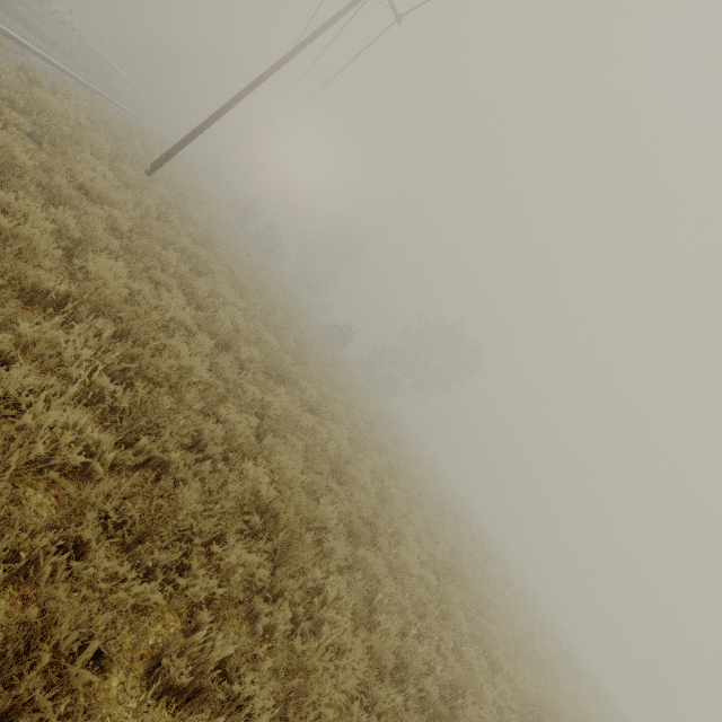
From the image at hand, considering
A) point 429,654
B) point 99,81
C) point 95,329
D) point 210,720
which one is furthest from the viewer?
point 99,81

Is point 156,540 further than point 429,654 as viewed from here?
No

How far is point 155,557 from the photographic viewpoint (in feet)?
9.82

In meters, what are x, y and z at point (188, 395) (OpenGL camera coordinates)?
(-1.94, -0.39, -4.07)

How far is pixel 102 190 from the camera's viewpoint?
7.55 m

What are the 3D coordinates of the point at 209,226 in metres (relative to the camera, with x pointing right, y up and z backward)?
(-7.98, 7.09, -18.98)

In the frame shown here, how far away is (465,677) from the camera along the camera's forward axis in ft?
19.9

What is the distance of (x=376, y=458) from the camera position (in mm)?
12883

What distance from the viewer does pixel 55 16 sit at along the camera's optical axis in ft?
96.1

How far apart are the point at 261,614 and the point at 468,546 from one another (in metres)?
15.7

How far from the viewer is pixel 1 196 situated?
4285 millimetres

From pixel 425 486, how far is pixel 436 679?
14679mm

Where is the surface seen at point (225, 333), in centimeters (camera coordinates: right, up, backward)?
(-302, 61, -803)

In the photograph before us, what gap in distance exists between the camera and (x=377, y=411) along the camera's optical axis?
25.3 meters

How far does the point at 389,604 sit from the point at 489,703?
3218 mm

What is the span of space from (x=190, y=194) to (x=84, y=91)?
5.69m

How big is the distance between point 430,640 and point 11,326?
7.72 m

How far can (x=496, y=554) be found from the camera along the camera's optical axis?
2703cm

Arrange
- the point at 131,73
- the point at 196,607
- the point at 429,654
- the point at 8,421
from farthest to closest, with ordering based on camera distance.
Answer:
1. the point at 131,73
2. the point at 429,654
3. the point at 196,607
4. the point at 8,421

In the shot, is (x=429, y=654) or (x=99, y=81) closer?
(x=429, y=654)

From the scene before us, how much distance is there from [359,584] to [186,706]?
124 inches

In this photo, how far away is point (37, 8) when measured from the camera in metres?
20.5

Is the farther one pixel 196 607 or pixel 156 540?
pixel 196 607
